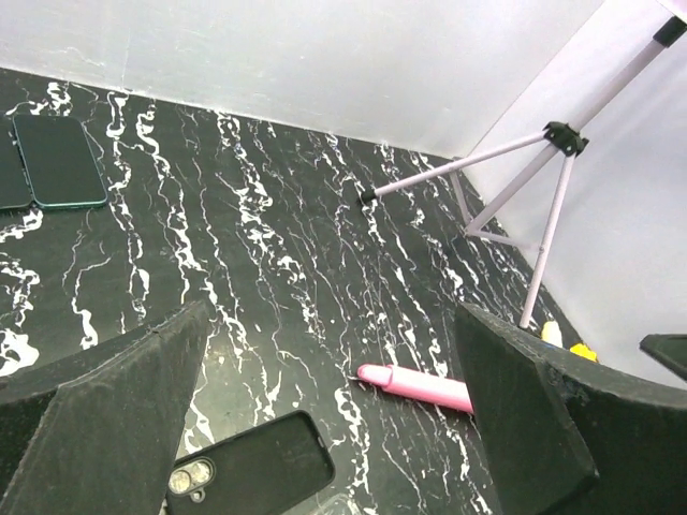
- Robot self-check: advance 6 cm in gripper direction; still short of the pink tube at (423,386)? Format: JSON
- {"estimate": true}
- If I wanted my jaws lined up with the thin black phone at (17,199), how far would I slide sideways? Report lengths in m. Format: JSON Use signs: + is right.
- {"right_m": -0.332}
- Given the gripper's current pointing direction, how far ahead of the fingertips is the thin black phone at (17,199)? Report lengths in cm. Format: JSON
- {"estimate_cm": 24.6}
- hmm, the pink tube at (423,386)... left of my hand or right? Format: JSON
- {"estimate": "right"}
